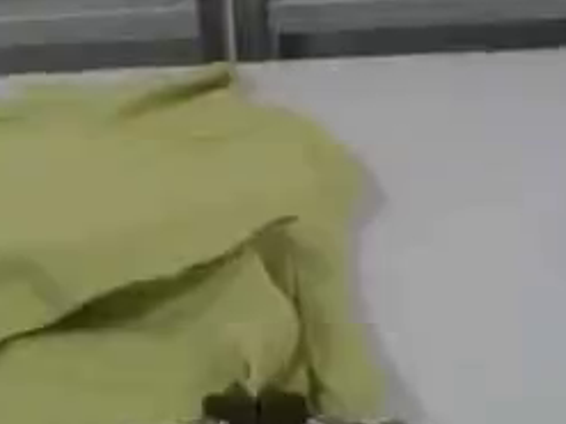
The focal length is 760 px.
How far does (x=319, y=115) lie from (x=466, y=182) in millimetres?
118

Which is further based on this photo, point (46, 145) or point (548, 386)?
point (46, 145)

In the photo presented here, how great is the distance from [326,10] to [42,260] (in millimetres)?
730

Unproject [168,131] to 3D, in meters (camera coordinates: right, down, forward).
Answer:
(-0.068, -0.047, 0.449)

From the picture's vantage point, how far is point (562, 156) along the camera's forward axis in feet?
1.306

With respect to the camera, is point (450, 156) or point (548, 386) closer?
point (548, 386)

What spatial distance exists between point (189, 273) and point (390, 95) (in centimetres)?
23.2

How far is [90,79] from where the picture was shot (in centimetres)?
55.8

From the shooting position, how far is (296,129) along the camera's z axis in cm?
43.1

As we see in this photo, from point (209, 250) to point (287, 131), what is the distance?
5.22 inches

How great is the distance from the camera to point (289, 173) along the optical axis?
390 mm

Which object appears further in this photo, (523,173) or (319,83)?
(319,83)

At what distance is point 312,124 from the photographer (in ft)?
1.424

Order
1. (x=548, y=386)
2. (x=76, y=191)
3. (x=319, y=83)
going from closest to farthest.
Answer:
(x=548, y=386) → (x=76, y=191) → (x=319, y=83)

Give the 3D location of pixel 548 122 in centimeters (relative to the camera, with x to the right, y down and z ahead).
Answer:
(14.8, -5.0, 43.8)

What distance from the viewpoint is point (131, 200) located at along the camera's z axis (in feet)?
1.220

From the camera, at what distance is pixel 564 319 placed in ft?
0.921

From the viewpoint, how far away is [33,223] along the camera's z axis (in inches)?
13.92

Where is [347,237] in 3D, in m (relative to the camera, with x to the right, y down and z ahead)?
(0.028, 0.011, 0.339)

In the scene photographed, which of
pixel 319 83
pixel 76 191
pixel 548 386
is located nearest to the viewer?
pixel 548 386

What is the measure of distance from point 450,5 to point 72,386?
0.838 meters

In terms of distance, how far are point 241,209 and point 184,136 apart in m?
0.102

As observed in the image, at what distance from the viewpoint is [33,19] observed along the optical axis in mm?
1024
